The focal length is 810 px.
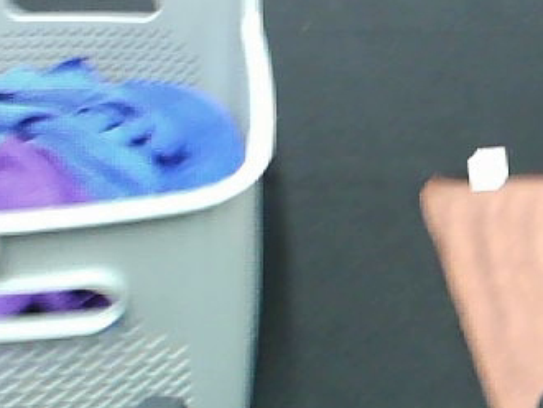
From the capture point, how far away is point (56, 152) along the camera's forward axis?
58.0 centimetres

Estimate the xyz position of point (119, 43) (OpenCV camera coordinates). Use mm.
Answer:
(-122, -129, 685)

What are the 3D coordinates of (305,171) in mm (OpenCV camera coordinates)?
(30, -29, 727)

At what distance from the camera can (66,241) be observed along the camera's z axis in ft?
1.200

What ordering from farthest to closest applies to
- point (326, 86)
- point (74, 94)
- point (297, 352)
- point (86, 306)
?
point (326, 86), point (74, 94), point (297, 352), point (86, 306)

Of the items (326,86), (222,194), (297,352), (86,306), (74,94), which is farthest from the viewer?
(326,86)

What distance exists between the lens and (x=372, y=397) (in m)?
0.516

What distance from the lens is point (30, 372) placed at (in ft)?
1.357

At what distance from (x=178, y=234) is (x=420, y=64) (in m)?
0.593

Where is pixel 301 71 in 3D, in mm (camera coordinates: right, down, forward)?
(33, -143, 887)

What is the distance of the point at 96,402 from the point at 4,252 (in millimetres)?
109

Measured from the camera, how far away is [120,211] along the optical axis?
361mm

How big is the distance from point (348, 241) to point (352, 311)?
0.082 meters

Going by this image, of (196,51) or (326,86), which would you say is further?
(326,86)

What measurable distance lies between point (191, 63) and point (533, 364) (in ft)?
1.207

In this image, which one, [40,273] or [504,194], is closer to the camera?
[40,273]

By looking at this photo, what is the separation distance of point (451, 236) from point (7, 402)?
36.6 centimetres

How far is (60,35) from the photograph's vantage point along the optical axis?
0.679 meters

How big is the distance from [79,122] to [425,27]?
52.9cm

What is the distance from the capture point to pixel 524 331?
563 mm

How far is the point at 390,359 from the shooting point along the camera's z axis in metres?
0.543

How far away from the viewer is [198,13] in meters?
0.670

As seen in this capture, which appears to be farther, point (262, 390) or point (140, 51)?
point (140, 51)
